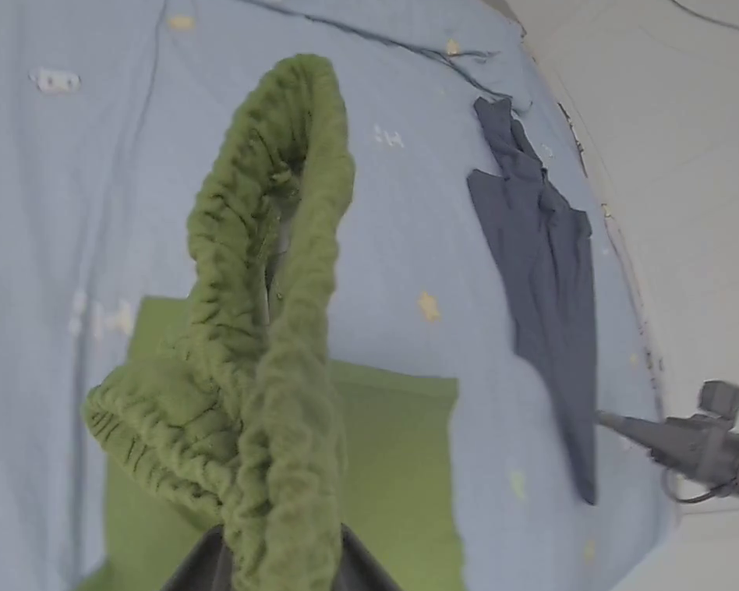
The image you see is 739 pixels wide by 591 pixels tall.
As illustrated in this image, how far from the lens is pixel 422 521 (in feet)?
1.101

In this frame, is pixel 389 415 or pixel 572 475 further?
pixel 572 475

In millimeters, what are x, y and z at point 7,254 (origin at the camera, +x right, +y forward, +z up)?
(-261, 219, 34)

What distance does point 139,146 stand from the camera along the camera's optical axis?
0.317 meters

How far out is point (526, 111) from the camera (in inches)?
33.99

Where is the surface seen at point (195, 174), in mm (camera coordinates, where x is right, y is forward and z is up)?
(-157, 342, 115)

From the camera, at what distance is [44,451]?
0.644 ft

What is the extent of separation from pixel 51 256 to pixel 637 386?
0.977 metres

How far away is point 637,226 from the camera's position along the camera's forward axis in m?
0.934

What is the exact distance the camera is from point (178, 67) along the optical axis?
37.7 cm

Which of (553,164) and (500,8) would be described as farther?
(500,8)

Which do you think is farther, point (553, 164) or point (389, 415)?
point (553, 164)

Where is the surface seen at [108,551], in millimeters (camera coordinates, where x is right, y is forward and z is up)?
(-162, 195, -169)

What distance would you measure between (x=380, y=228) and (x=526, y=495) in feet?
1.198

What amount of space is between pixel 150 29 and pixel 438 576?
2.129ft

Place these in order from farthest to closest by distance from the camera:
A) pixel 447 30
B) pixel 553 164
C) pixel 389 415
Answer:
pixel 553 164
pixel 447 30
pixel 389 415

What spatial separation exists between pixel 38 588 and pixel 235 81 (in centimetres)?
51.1

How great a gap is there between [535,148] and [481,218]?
39.0 cm

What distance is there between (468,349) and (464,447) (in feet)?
0.370

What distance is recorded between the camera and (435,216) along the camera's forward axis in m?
0.532

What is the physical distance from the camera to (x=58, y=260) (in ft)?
0.795

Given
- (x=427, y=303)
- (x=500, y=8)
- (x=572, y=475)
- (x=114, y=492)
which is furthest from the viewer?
(x=500, y=8)

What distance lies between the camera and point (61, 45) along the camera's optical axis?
30.0 cm
